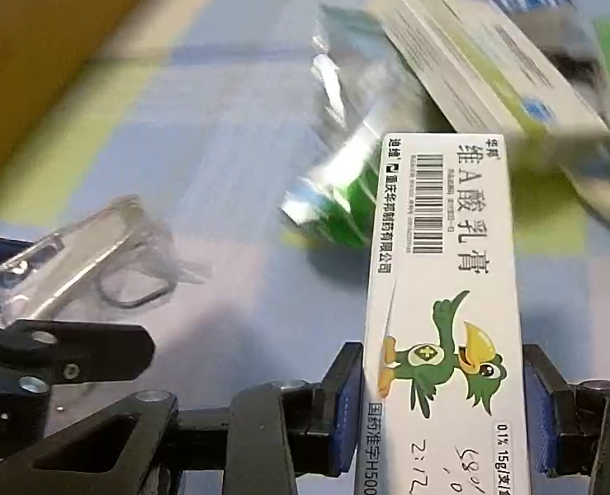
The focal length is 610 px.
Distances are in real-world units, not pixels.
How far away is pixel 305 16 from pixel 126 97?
0.149 meters

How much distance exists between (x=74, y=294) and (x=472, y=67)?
203mm

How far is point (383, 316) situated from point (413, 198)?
0.116 ft

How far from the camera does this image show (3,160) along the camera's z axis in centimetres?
39.1

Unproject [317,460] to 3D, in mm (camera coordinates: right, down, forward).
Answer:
(1, 35, 99)

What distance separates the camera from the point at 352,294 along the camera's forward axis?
277mm

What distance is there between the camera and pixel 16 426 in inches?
5.11

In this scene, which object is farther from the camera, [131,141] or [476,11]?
[131,141]

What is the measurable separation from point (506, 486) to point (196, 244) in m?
0.232

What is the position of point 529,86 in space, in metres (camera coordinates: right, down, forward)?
(0.106, -0.078, 0.276)

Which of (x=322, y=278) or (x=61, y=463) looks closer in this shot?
(x=61, y=463)

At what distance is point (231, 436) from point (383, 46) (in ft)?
0.903

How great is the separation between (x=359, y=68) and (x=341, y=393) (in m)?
0.243

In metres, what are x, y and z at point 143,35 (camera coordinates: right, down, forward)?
(-0.141, -0.171, 0.482)

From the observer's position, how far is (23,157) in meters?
0.400

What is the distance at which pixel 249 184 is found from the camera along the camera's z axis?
33.8cm

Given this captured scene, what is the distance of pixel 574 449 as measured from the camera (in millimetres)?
89

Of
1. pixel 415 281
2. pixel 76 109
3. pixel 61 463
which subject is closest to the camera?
pixel 61 463

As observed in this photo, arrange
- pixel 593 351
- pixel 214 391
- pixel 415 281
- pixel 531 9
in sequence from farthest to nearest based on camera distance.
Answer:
pixel 531 9 → pixel 214 391 → pixel 593 351 → pixel 415 281

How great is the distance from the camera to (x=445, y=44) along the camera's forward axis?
287 mm

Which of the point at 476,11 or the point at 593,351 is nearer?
the point at 593,351

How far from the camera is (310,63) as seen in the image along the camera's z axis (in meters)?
0.408

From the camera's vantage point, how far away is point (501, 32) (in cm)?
31.4
